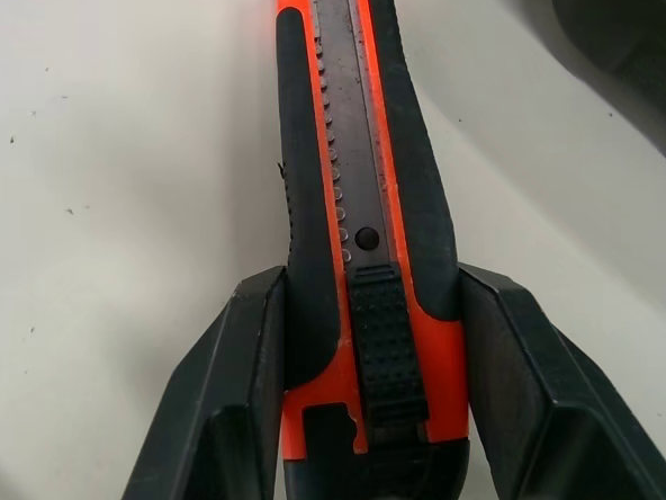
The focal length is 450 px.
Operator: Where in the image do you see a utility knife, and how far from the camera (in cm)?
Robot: (361,189), 9.3 cm
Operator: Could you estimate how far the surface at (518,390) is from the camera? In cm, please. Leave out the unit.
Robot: 6.6
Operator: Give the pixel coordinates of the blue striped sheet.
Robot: not found
